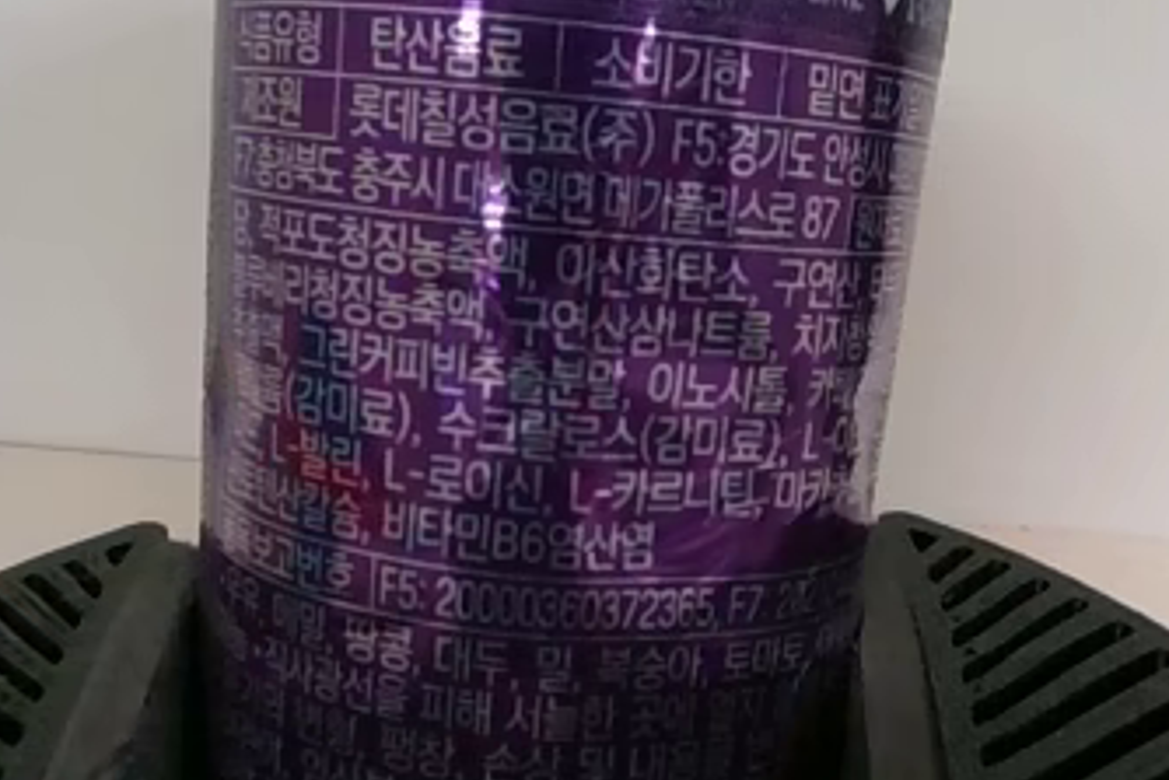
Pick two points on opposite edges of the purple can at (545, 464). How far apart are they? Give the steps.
True size ≈ 5.0 cm
Edges: (204, 456), (872, 473)
Size in pixels = √((872 − 204)² + (473 − 456)²) = 668 px
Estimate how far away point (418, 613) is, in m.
0.092
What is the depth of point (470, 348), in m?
0.088
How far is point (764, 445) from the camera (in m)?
0.094
